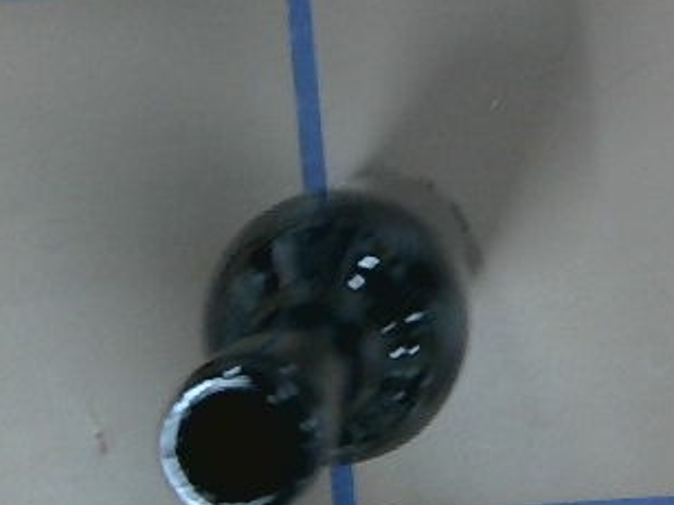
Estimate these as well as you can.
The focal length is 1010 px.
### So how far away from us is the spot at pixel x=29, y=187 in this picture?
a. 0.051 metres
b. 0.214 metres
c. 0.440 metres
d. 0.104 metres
c

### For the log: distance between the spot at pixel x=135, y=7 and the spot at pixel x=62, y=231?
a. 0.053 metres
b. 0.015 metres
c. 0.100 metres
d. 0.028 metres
c

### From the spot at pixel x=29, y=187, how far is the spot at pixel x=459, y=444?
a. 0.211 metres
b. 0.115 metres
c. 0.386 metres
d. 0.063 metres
a

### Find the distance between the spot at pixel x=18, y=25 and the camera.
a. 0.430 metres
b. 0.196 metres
a

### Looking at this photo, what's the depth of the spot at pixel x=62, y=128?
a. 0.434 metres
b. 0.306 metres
a

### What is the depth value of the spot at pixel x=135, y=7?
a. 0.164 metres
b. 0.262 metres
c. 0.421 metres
c

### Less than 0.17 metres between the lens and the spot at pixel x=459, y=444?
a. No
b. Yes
a

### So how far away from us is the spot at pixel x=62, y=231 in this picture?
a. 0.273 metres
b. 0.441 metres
b

